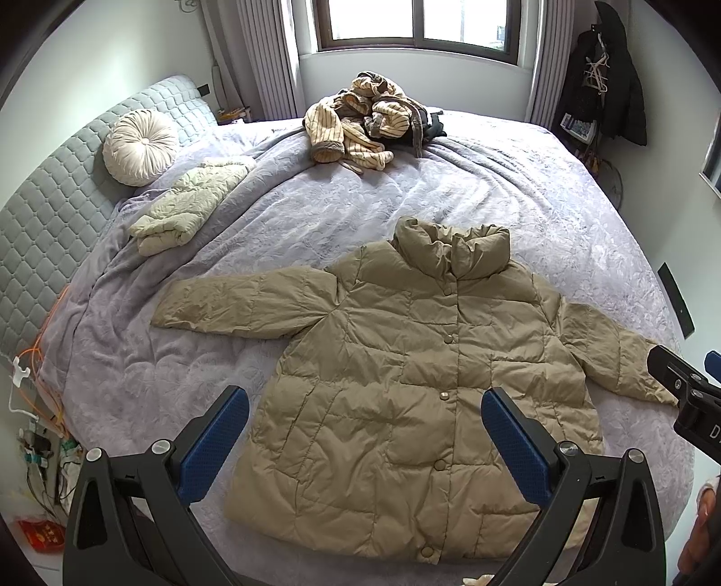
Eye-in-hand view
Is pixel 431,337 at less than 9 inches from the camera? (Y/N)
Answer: N
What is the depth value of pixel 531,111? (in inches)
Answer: 47.3 inches
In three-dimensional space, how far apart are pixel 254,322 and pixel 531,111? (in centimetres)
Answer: 194.3 centimetres
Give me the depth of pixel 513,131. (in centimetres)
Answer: 97.9 centimetres
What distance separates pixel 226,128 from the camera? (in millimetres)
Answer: 1121 millimetres
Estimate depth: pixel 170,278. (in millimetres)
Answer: 593 millimetres
